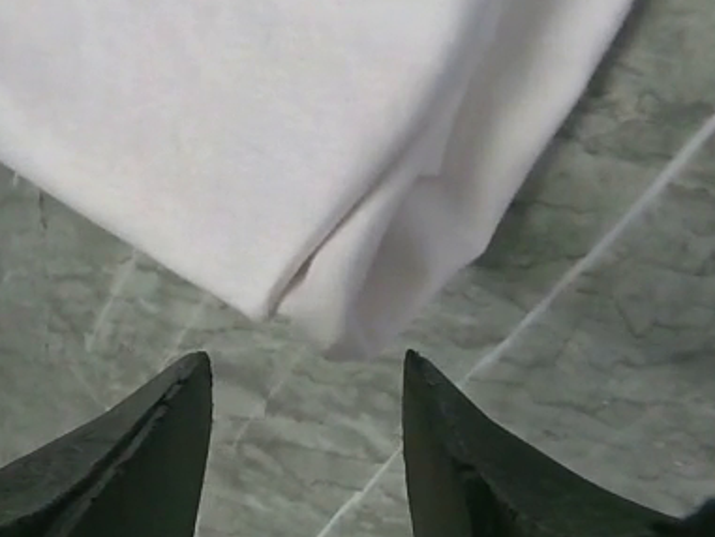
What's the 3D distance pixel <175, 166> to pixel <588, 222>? Approx. 9.2 centimetres.
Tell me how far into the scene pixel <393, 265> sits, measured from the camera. Approx. 15.6 centimetres.
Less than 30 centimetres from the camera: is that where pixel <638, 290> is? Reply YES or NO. YES.
